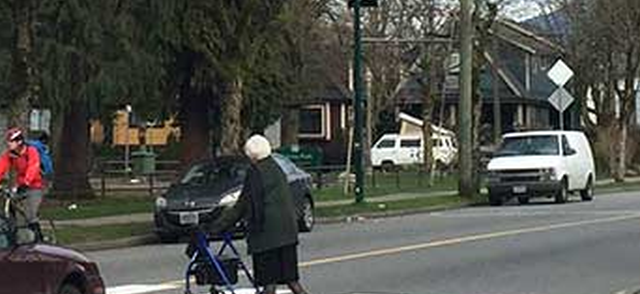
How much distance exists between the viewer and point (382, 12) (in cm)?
5870

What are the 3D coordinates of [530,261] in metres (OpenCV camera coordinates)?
(3.01, 1.63, 19.92)

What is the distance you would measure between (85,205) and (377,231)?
947 centimetres

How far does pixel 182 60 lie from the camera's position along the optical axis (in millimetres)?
35178

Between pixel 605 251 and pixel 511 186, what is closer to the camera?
pixel 605 251

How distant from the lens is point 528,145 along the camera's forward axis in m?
37.7

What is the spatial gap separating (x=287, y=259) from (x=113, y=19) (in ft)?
68.5

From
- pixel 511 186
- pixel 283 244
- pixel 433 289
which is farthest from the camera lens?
pixel 511 186

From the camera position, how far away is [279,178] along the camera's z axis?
1320 cm

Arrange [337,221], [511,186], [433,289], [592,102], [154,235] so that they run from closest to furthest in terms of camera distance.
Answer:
[433,289], [154,235], [337,221], [511,186], [592,102]

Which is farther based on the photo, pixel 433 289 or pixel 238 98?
pixel 238 98

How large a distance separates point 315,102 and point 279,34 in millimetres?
44196

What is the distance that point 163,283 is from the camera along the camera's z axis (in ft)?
55.5

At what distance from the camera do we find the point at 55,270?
10279mm

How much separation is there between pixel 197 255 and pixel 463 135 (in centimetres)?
2445

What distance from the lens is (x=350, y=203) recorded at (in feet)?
116

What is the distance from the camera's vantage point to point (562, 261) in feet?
65.5

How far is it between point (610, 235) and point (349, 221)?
7.46 meters

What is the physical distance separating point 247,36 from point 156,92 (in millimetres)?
3875

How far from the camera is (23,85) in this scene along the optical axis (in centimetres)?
2536

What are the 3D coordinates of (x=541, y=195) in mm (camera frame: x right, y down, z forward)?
(5944, 1306, 37414)

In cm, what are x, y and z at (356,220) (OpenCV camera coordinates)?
(82, 165, 3125)

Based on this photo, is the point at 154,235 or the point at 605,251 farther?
the point at 154,235
